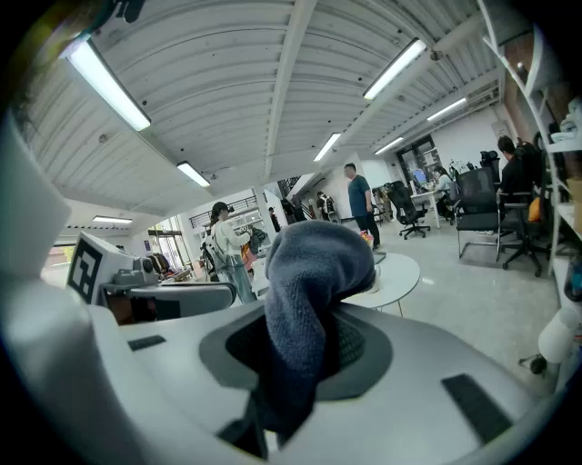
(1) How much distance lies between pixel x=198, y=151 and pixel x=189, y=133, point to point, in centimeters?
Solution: 48.3 centimeters
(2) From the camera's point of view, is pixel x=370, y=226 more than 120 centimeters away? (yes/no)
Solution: yes
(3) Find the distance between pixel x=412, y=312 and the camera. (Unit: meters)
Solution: 0.850 meters
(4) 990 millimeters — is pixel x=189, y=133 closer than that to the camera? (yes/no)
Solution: no
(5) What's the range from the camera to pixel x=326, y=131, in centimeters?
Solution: 280.0 centimeters
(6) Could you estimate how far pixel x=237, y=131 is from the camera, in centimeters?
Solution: 199.6 centimeters
